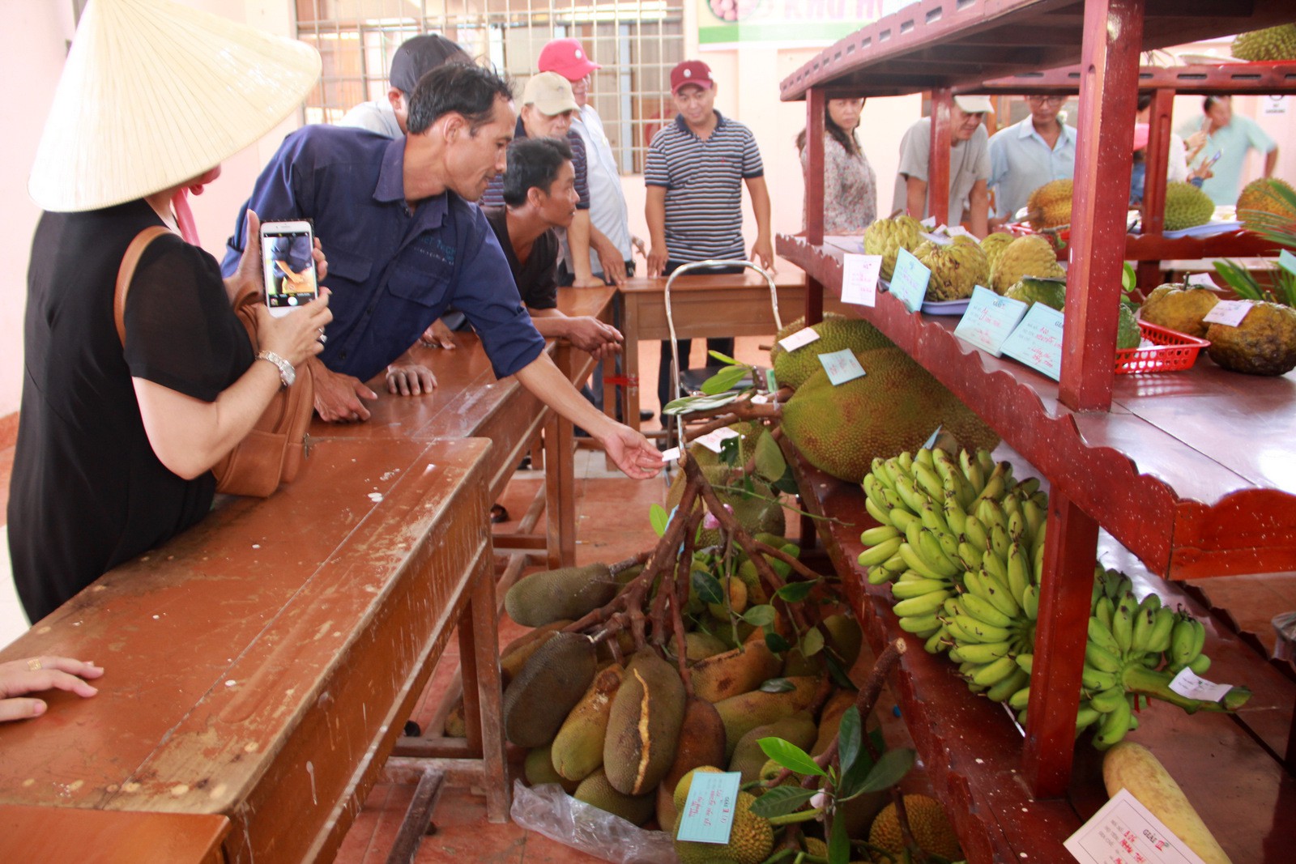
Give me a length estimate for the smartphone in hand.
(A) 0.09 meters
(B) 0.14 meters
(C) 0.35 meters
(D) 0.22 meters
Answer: (B) 0.14 meters
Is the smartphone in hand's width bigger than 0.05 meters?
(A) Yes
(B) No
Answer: (A) Yes
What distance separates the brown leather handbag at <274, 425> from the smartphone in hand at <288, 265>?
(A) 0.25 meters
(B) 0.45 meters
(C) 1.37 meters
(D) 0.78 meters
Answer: (A) 0.25 meters
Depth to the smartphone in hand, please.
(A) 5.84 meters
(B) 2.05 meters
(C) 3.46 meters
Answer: (B) 2.05 meters
